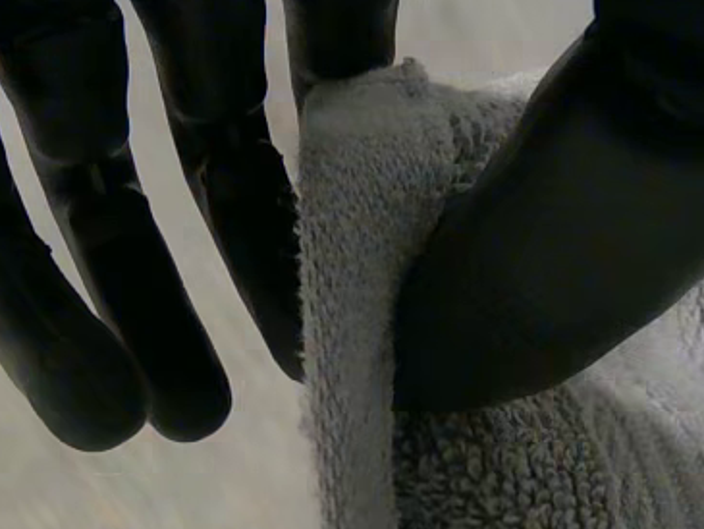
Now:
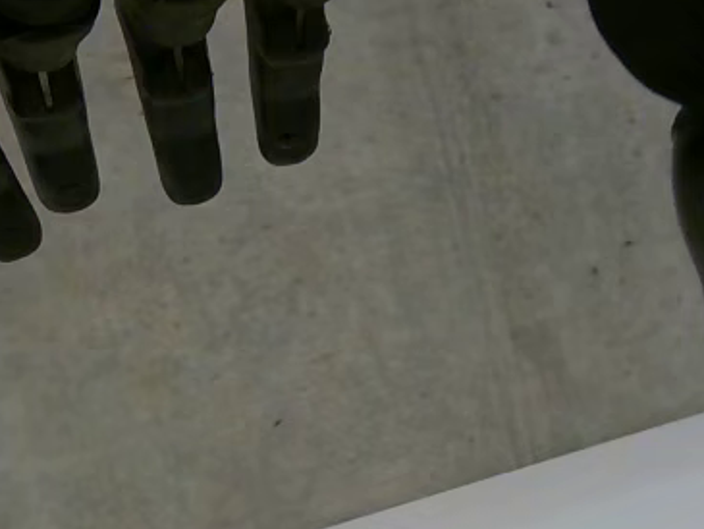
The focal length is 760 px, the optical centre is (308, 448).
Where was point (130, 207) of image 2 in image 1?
[26, 408]
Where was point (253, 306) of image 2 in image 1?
[175, 458]
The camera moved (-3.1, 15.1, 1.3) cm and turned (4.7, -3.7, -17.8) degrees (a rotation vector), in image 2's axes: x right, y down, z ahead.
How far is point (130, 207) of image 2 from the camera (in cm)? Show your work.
Same point in image 1: (26, 408)
Lens distortion: small
With the camera's turn undone = (26, 408) rotated by (-4.7, 3.7, 17.8) degrees = (97, 395)
Parallax in y = 395 − 207 = 188 px
Pixels from centre = 395 − 448 = -53 px
Depth = (focal length × move down − pixels from centre × move ahead) / parallax = (760 × 15.1 − (-53) × 1.3) / 188 = (11476 − (-68.9)) / 188 = 11544.9 / 188 = 61.4 cm
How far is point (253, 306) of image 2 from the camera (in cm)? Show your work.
Same point in image 1: (175, 458)
Lens distortion: small
With the camera's turn undone = (175, 458) rotated by (-4.7, 3.7, 17.8) degrees = (218, 486)
Parallax in y = 486 − 306 = 180 px
Pixels from centre = 486 − 448 = 38 px
Depth = (focal length × move down − pixels from centre × move ahead) / parallax = (760 × 15.1 − 38 × 1.3) / 180 = (11476 − 49.4) / 180 = 11426.6 / 180 = 63.5 cm
